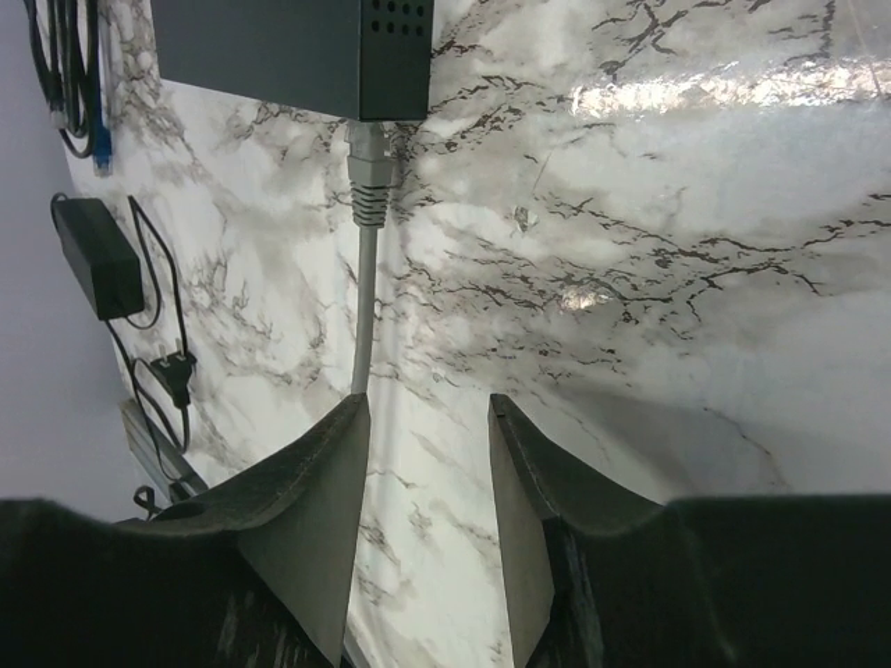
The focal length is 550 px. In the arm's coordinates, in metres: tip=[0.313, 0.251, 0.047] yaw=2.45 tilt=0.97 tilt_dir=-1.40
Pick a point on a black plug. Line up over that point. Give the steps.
Black plug: pixel (171, 369)
Going straight down, the gripper lands at: (505, 379)
Offset right in the picture ~ -0.304 m
Offset up in the picture ~ -0.077 m
Picture right, in the arm's axes = (cos(yaw), sin(yaw)) = (cos(2.45), sin(2.45)) = (-0.770, 0.638)
Picture up, in the arm's axes = (-sin(yaw), cos(yaw)) = (-0.638, -0.770)
Move = offset right * picture right + offset up * picture up = -0.304 * (-0.770, 0.638) + (-0.077) * (-0.638, -0.770) = (0.283, -0.135) m
New position = tip + move = (0.313, 0.251) + (0.283, -0.135) = (0.596, 0.116) m
Length of the move = sqrt(0.283**2 + (-0.135)**2) = 0.314 m
Lined up already (within 0.02 m)? 0.314 >= 0.02, so no
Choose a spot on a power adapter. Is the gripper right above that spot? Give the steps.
Power adapter: pixel (103, 260)
Going straight down, the gripper lands at: (505, 379)
Offset right in the picture ~ -0.404 m
Offset up in the picture ~ -0.007 m (measured in the arm's xy plane; from this camera angle, the point appears above the landing spot)
Picture right, in the arm's axes = (cos(yaw), sin(yaw)) = (cos(2.45), sin(2.45)) = (-0.770, 0.638)
Picture up, in the arm's axes = (-sin(yaw), cos(yaw)) = (-0.638, -0.770)
Move = offset right * picture right + offset up * picture up = -0.404 * (-0.770, 0.638) + (-0.007) * (-0.638, -0.770) = (0.316, -0.252) m
New position = tip + move = (0.313, 0.251) + (0.316, -0.252) = (0.629, -0.001) m
Length of the move = sqrt(0.316**2 + (-0.252)**2) = 0.404 m
Lined up (within 0.02 m)? 0.404 >= 0.02, so no
